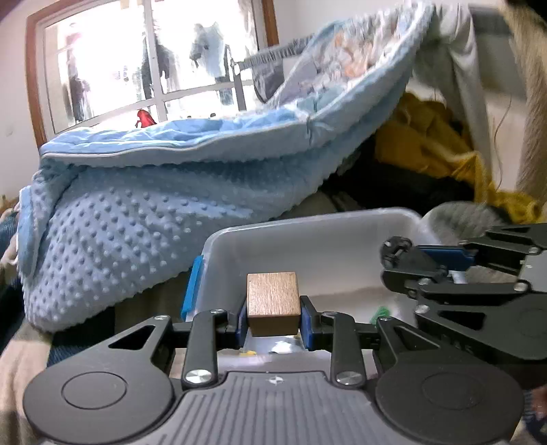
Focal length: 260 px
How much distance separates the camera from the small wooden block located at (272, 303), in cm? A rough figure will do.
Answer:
13 centimeters
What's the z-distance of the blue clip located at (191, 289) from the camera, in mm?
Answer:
246 millimeters
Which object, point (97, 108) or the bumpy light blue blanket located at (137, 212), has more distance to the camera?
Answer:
Point (97, 108)
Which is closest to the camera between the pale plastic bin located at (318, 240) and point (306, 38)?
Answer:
The pale plastic bin located at (318, 240)
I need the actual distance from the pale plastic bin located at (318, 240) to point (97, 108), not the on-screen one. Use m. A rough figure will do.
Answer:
2.74 meters
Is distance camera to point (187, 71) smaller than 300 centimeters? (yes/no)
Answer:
Yes
